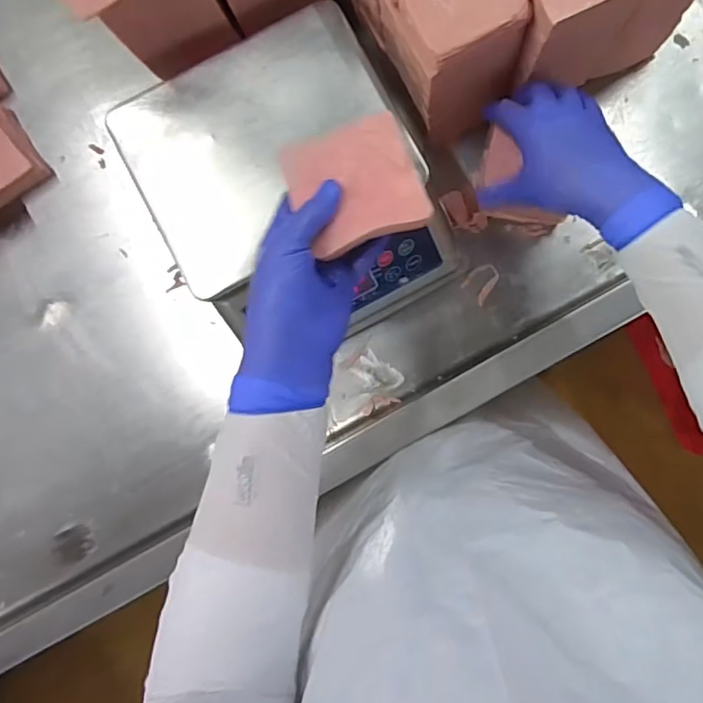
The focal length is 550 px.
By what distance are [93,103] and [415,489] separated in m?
0.552

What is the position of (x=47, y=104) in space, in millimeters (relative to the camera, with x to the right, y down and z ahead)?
(-331, -276, 620)

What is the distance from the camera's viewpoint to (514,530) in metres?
0.316

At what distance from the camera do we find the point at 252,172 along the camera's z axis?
463 millimetres

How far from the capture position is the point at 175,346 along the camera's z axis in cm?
61.2

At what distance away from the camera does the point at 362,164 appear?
1.232 feet

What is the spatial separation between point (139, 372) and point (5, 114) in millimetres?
314

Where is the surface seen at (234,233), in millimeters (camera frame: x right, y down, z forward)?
(-96, -102, 469)

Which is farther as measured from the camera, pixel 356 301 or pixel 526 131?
pixel 356 301

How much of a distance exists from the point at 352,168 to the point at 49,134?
0.421 metres

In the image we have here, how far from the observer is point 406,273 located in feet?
1.690

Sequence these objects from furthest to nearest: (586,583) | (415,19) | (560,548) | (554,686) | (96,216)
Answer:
1. (96,216)
2. (415,19)
3. (560,548)
4. (586,583)
5. (554,686)

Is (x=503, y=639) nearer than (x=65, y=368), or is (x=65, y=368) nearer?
(x=503, y=639)

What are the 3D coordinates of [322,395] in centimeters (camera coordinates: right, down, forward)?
(-1.7, 2.7, 36.5)

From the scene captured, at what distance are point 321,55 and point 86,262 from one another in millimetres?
332

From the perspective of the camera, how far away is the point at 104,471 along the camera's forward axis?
61.1 cm

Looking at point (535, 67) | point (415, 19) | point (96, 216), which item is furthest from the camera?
point (96, 216)

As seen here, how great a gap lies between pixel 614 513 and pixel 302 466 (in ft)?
0.654

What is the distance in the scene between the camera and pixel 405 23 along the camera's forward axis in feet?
1.294

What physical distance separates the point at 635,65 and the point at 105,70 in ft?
1.967

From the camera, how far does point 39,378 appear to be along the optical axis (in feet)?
2.047

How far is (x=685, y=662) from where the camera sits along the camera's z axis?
21.8 cm

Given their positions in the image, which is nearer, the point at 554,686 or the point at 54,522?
the point at 554,686
